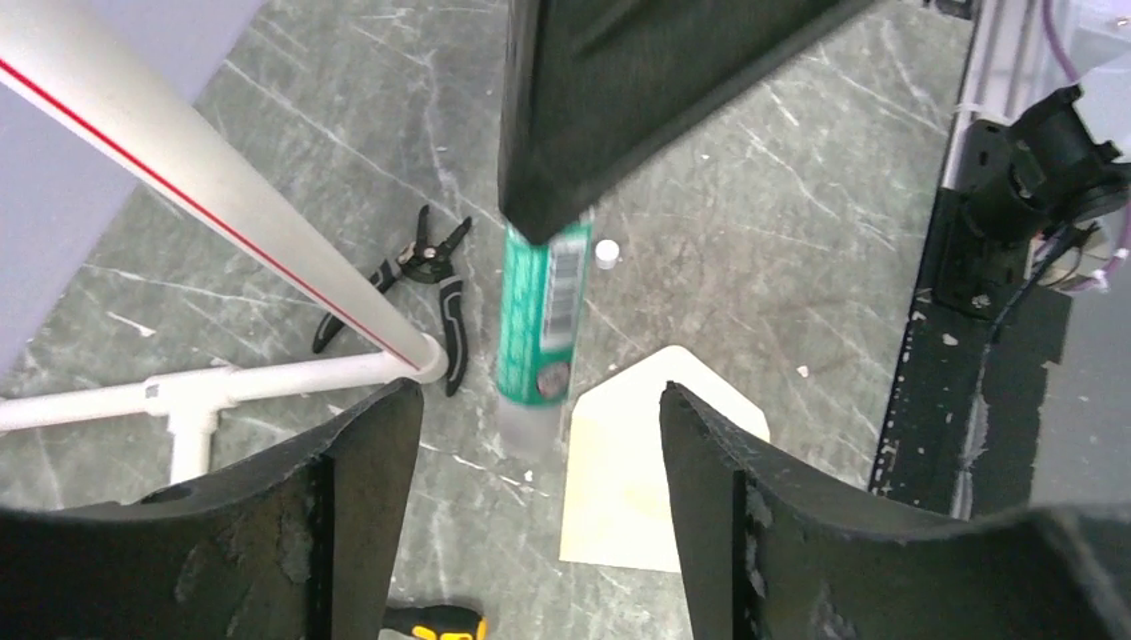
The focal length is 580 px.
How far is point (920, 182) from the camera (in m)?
0.538
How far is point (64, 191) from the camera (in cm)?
49.0
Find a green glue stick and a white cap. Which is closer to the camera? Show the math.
Green glue stick: pixel (543, 270), depth ≈ 12.2 cm
White cap: pixel (606, 252), depth ≈ 50.3 cm
Compare the depths: 12.2 < 50.3
Closer: green glue stick
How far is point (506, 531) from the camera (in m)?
0.449
